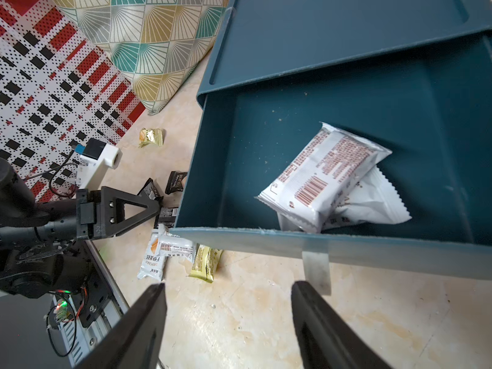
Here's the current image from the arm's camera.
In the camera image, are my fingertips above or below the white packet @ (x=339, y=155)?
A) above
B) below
B)
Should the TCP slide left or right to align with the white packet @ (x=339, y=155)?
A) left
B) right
B)
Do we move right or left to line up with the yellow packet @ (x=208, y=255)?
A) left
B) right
A)
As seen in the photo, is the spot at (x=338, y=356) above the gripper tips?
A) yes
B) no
B)
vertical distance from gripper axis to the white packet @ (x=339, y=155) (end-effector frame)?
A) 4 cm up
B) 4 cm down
A)
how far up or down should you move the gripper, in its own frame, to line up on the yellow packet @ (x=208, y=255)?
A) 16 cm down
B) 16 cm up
A)
